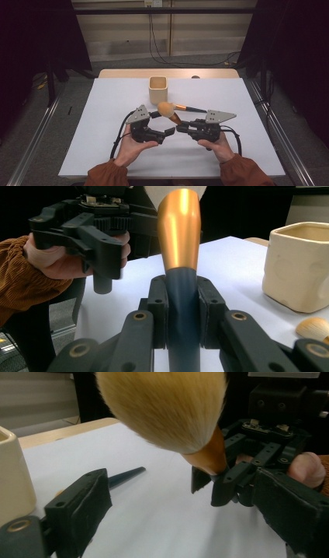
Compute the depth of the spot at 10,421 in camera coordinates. 1.204 m
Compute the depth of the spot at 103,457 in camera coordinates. 0.370 m
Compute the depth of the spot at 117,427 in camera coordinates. 0.527 m
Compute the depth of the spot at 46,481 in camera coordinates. 0.278 m
